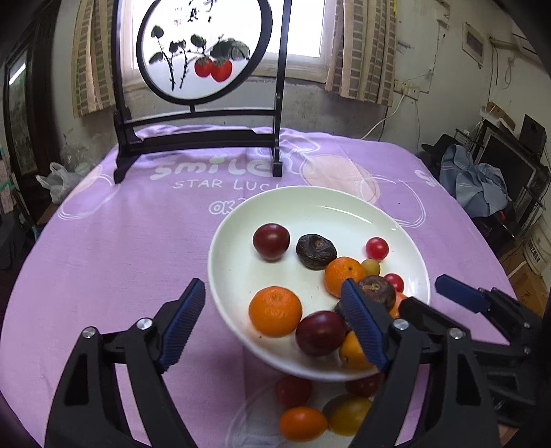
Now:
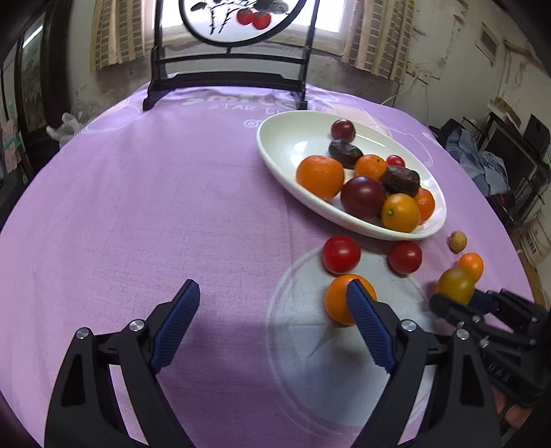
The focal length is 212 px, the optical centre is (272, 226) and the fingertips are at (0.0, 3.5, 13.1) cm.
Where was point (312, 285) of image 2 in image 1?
[266, 415]
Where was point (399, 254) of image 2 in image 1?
[357, 387]
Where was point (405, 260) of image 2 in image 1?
[364, 389]
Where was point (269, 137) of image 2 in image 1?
[230, 239]
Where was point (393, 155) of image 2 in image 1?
[374, 239]
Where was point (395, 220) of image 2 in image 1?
[351, 364]
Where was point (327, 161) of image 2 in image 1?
[280, 302]
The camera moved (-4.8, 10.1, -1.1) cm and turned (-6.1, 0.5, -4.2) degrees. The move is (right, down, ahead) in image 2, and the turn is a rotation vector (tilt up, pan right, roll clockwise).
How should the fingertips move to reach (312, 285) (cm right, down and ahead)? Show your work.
Match in image 1: (266, 415)
Lens distortion: too large to triangulate
Depth by eye ≈ 15.3 cm
Right of the camera ≈ 3.0 cm
Down from the camera ≈ 4.4 cm
From the fingertips = (right, down, depth) - fingertips = (3.0, 4.4, 15.3) - (0.0, 3.5, 13.1) = (3.0, 0.9, 2.2) cm
Between the fingers? no
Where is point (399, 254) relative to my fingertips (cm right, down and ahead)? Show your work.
Match in image 1: (357, 387)
Lens distortion: too large to triangulate
Depth by eye ≈ 15.7 cm
Right of the camera ≈ 10.9 cm
Down from the camera ≈ 2.4 cm
From the fingertips = (right, down, depth) - fingertips = (10.9, 2.4, 15.7) - (0.0, 3.5, 13.1) = (10.9, -1.1, 2.6) cm
Between the fingers? no
